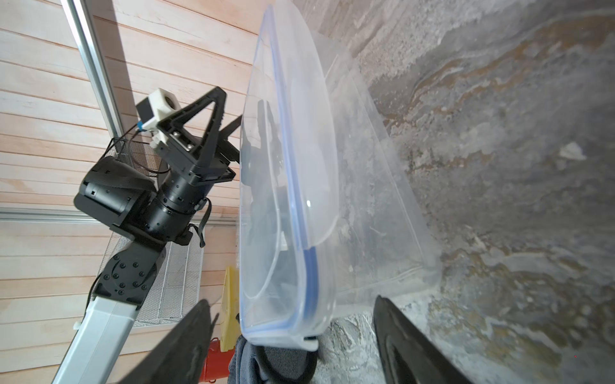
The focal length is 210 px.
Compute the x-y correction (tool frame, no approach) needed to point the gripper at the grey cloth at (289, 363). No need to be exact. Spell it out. Left one centimetre, down fifteen centimetres
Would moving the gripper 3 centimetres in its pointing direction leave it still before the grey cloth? Yes
